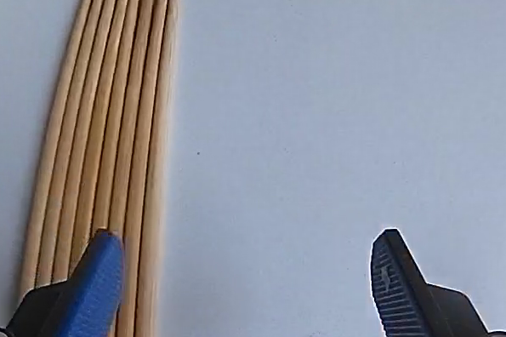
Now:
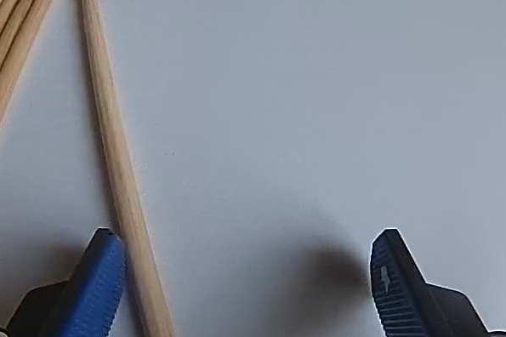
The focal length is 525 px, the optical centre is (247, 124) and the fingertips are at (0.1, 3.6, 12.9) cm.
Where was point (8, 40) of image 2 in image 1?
[125, 70]
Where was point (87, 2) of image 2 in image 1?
[169, 29]
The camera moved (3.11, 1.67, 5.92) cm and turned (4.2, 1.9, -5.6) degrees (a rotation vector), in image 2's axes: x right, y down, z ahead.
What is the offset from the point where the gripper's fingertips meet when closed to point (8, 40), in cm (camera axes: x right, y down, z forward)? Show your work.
Same point in image 1: (125, 70)
Lens distortion: too large to triangulate
Depth ~ 17.3 cm
Right of the camera ~ -8.6 cm
Down from the camera ~ -3.0 cm
Offset = (right, down, depth) - fingertips = (-8.6, -3.0, 17.3) - (0.1, 3.6, 12.9) = (-8.7, -6.6, 4.4) cm
Between the fingers? no
